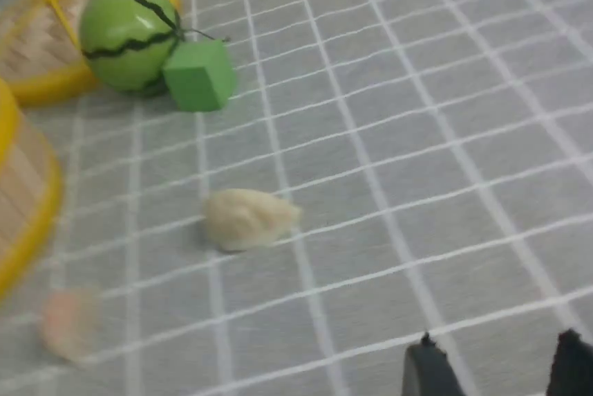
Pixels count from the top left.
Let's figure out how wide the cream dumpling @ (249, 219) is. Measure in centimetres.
3.1 centimeters
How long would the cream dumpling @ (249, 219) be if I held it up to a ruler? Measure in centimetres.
5.2 centimeters
